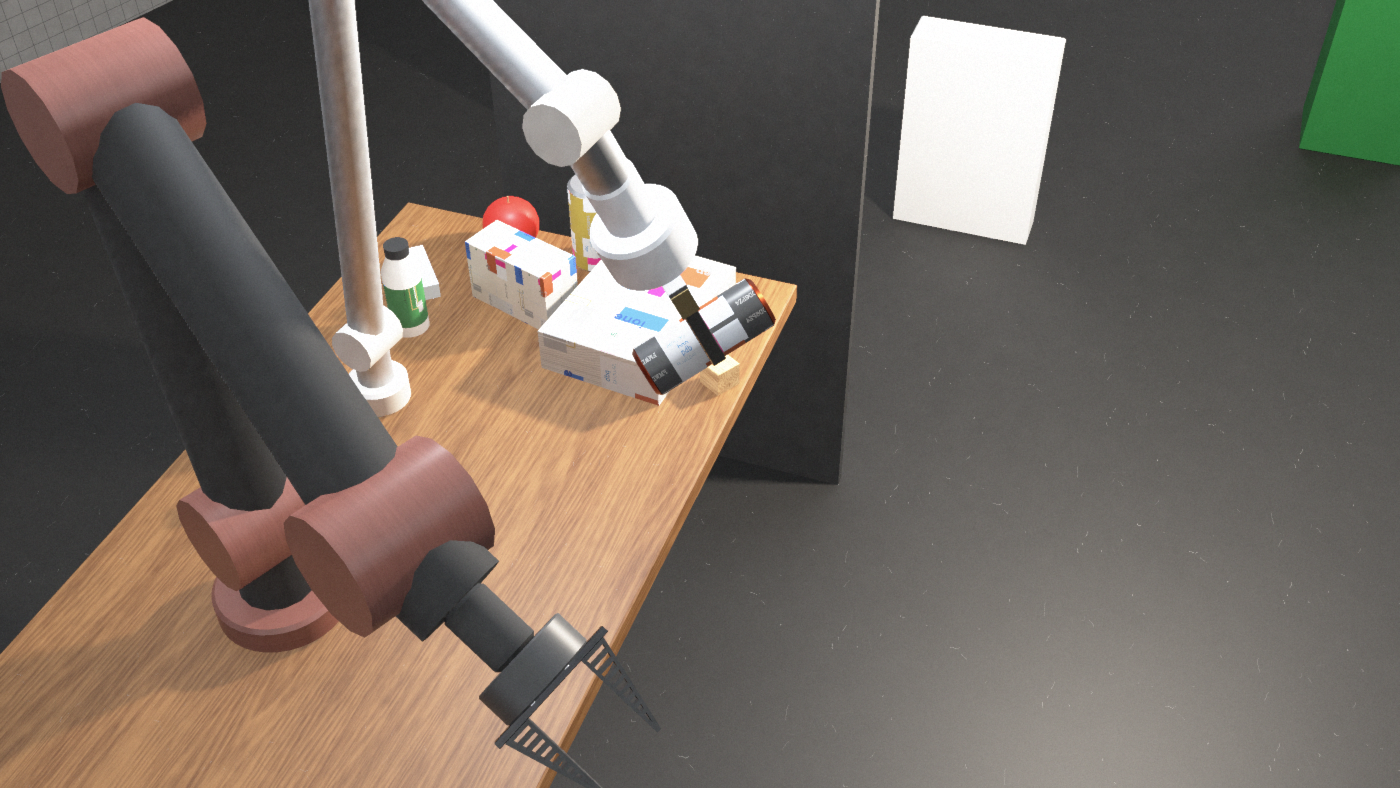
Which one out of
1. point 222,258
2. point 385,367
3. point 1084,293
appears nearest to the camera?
point 222,258

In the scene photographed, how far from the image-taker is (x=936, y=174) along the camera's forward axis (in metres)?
2.96

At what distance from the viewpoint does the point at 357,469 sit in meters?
1.01

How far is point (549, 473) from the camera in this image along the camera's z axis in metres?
1.60

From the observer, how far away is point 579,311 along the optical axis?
172.3cm

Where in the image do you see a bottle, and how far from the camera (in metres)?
(404,287), 1.730 metres

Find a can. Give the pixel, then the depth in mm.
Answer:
(685, 350), 1341 mm

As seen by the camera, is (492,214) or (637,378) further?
(492,214)

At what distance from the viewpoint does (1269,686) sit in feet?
7.09

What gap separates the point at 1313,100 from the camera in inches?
125.51

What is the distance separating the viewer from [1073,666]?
219.1 cm

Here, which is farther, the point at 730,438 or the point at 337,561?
the point at 730,438

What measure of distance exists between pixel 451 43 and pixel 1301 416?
2236 mm

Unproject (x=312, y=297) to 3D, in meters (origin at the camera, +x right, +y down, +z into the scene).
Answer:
(-0.781, -0.194, 2.888)

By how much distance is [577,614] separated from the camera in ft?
4.76

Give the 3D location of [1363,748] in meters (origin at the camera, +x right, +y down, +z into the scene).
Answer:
(0.962, 0.514, 2.077)

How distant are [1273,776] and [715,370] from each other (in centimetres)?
105.0

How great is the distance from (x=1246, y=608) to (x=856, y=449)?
693mm

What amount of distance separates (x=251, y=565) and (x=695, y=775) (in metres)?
0.92
